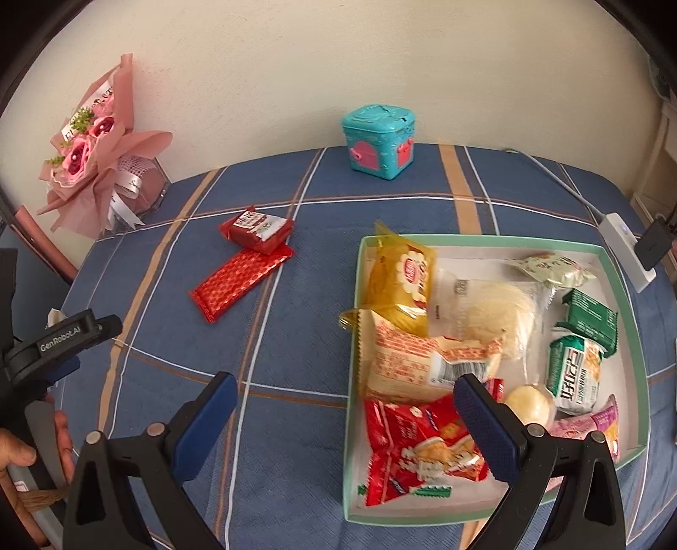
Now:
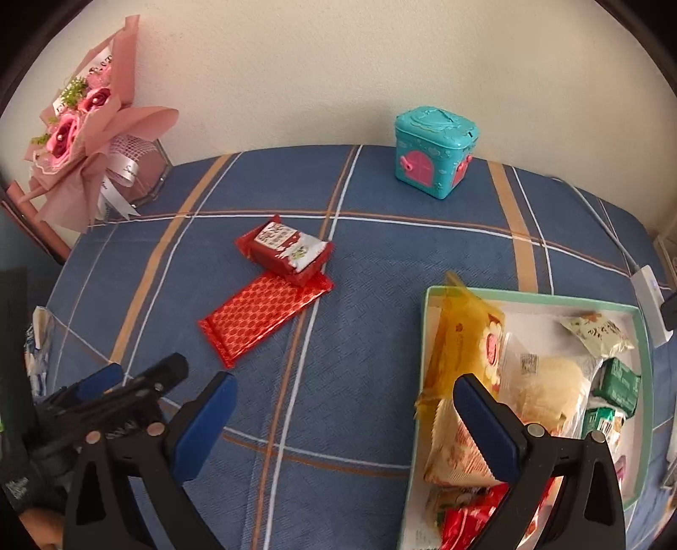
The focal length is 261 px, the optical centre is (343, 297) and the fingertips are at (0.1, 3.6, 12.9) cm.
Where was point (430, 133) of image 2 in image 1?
[367, 124]
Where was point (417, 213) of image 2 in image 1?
[365, 191]
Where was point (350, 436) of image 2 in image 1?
[304, 371]
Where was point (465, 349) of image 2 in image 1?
[388, 274]
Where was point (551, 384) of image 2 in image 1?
[485, 303]
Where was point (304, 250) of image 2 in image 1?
[268, 225]
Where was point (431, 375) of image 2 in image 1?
[364, 301]
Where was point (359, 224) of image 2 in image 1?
[317, 206]
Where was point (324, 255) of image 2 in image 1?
[285, 229]
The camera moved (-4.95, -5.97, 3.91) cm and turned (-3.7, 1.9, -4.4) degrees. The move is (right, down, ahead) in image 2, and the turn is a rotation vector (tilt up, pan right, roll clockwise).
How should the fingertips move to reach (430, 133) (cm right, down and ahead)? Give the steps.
Match in image 1: (367, 124)
Lens distortion: too large to triangulate
Estimated depth ≈ 20.7 cm
Right of the camera ≈ 8.6 cm
Down from the camera ≈ -16.0 cm
From the fingertips = (right, down, depth) − fingertips = (8.6, -16.0, 20.7) − (0.1, 3.6, 12.9) = (8.5, -19.6, 7.8) cm
Between the fingers? no
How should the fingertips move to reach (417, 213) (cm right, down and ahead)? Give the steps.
Match in image 1: (365, 191)
Lens distortion: small
Corrected for the turn = (365, 191) rotated by (3.7, -1.9, 4.4) degrees = (366, 173)
Shift in x = 366 − 417 = -51 px
Pixels from centre = 366 − 343 = 23 px
Depth = (focal length × move right − pixels from centre × move ahead) ÷ shift = (261 × (-4.95) − 23 × 3.91) ÷ (-51) = (-1291.95 − 89.93) ÷ (-51) = -1381.88 ÷ (-51) = 27.1 cm
Right of the camera ≈ 8.3 cm
Down from the camera ≈ -9.4 cm
From the fingertips = (right, down, depth) − fingertips = (8.3, -9.4, 27.1) − (0.1, 3.6, 12.9) = (8.2, -13.0, 14.2) cm
Between the fingers? no
